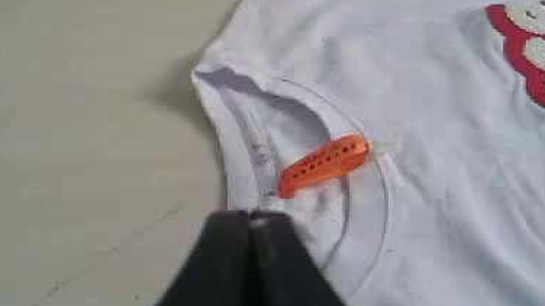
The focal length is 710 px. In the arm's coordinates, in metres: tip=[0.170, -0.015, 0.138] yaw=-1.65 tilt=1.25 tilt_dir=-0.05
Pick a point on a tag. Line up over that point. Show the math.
Tag: pixel (323, 166)
Where the gripper would land: below the picture
Error right in the picture ≈ 0.025 m
Error up in the picture ≈ 0.177 m
Picture right, in the arm's axes = (cos(yaw), sin(yaw)) = (cos(-1.65), sin(-1.65)) = (-0.079, -0.997)
Picture up, in the arm's axes = (-sin(yaw), cos(yaw)) = (0.997, -0.079)
Move = error right × picture right + error up × picture up = 0.025 × (-0.079, -0.997) + 0.177 × (0.997, -0.079) = (0.174, -0.039) m
New position = tip + move = (0.170, -0.015) + (0.174, -0.039) = (0.344, -0.054) m
Length of the move = √(0.174² + (-0.039)²) = 0.178 m
Lined up already (within 0.02 m)? 0.178 ≥ 0.02, so no
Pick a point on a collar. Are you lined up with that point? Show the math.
Collar: pixel (367, 211)
Where the gripper would land: below the picture
Error right in the picture ≈ 0.045 m
Error up in the picture ≈ 0.156 m
Picture right, in the arm's axes = (cos(yaw), sin(yaw)) = (cos(-1.65), sin(-1.65)) = (-0.079, -0.997)
Picture up, in the arm's axes = (-sin(yaw), cos(yaw)) = (0.997, -0.079)
Move = error right × picture right + error up × picture up = 0.045 × (-0.079, -0.997) + 0.156 × (0.997, -0.079) = (0.152, -0.057) m
New position = tip + move = (0.170, -0.015) + (0.152, -0.057) = (0.322, -0.072) m
Length of the move = √(0.152² + (-0.057)²) = 0.162 m
Lined up (within 0.02 m)? 0.162 ≥ 0.02, so no
